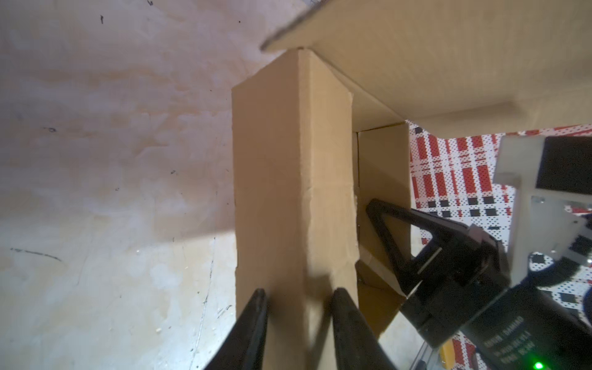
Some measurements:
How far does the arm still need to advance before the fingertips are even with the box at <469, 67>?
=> 2.9 centimetres
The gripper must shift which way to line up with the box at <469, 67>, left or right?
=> right
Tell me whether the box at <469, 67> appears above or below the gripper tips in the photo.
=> above
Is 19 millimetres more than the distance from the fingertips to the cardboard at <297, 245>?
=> no
